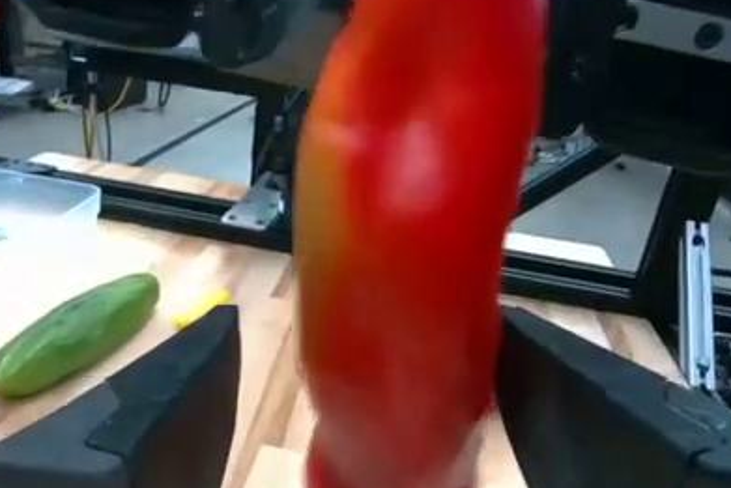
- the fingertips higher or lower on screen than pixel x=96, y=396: higher
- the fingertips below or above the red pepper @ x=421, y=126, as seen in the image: below
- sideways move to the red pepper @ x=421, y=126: right by 0.4 cm
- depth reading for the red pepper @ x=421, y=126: 7.5 cm
